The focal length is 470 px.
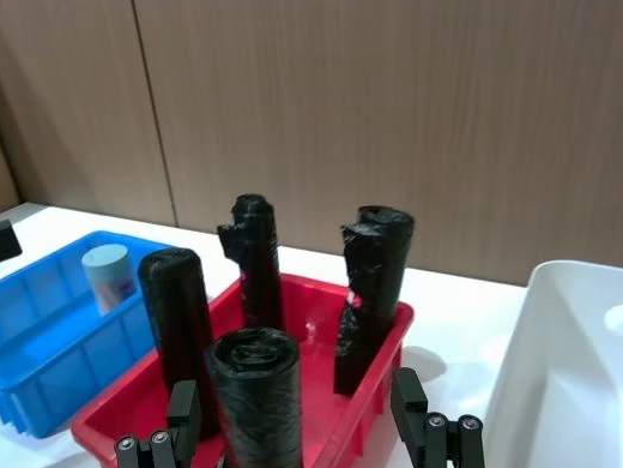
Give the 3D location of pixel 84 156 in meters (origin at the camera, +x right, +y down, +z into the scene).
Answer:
(-0.385, -0.131, 0.778)

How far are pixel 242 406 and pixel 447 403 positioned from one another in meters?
0.25

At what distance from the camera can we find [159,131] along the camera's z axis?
27.30 inches

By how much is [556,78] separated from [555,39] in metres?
0.04

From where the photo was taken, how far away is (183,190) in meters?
0.72

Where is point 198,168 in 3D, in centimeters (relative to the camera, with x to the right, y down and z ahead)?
(-16.9, -9.7, 69.5)

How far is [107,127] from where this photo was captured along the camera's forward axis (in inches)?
28.70

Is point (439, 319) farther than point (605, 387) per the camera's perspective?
Yes

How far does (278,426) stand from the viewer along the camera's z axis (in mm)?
239

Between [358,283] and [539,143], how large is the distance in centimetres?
26.5

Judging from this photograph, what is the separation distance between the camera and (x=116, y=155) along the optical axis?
0.75m

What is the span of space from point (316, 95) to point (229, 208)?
0.22 metres

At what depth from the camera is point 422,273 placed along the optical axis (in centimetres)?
61.4

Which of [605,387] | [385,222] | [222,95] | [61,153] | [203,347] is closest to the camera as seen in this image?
[203,347]

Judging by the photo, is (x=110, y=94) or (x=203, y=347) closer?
(x=203, y=347)

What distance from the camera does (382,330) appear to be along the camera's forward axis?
0.40 m

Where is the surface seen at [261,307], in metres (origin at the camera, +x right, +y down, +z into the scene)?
(-0.048, 0.071, 0.454)

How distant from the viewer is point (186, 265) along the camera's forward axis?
32.3 cm

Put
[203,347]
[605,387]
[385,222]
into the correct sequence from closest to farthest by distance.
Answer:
[203,347]
[385,222]
[605,387]

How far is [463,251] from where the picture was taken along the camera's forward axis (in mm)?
588

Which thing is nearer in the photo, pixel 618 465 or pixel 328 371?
pixel 618 465

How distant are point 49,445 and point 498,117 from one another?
53.1 cm

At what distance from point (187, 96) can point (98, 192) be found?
0.914 ft
